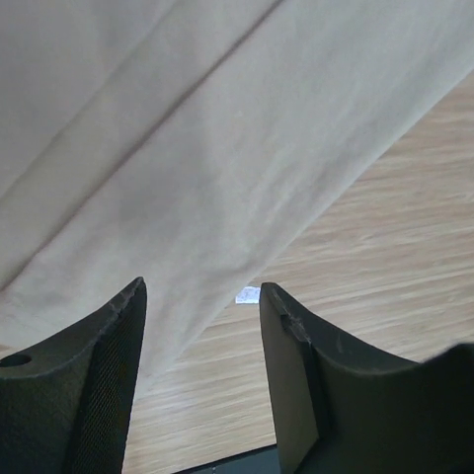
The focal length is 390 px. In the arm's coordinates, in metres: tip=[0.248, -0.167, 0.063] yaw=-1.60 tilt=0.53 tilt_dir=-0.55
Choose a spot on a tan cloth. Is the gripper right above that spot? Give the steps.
Tan cloth: at (322, 86)
Where the gripper would land: (177, 234)
Error right in the image ≈ 0.071 m
Error up in the image ≈ 0.069 m
Image right, in the arm's axes = (cos(yaw), sin(yaw)) = (cos(-1.60), sin(-1.60)) = (-0.029, -1.000)
Image up, in the arm's axes = (-sin(yaw), cos(yaw)) = (1.000, -0.029)
Move = error right · image right + error up · image up = 0.071 · (-0.029, -1.000) + 0.069 · (1.000, -0.029) = (0.067, -0.073) m
New position = tip + move = (0.248, -0.167) + (0.067, -0.073) = (0.315, -0.240) m
Distance to move = √(0.067² + (-0.073)²) = 0.099 m
Lined up (within 0.02 m)? 0.099 ≥ 0.02, so no
